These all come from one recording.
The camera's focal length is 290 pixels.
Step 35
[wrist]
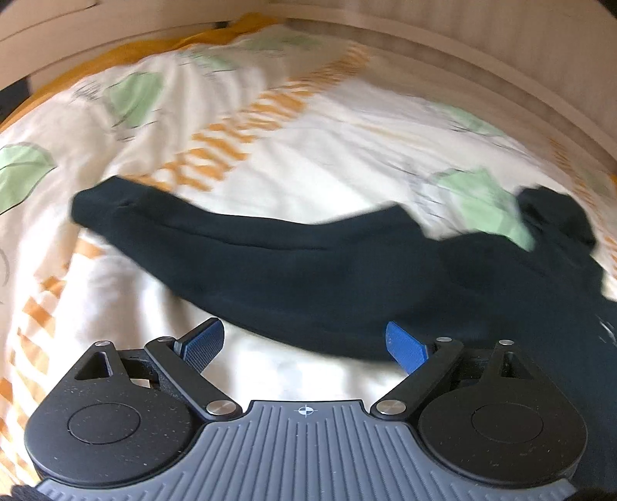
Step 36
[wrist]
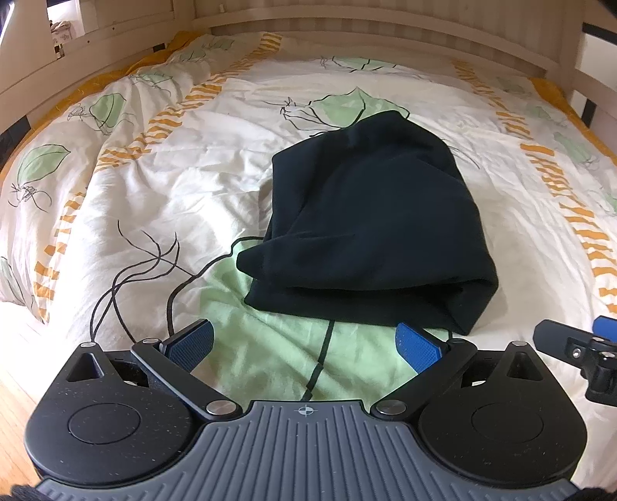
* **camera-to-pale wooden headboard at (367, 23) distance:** 936 millimetres
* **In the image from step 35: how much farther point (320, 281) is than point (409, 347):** 126 millimetres
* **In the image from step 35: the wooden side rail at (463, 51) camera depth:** 731 millimetres
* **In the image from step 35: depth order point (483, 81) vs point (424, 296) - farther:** Point (483, 81)
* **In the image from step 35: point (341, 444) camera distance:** 49 millimetres
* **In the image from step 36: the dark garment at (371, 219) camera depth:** 229 millimetres
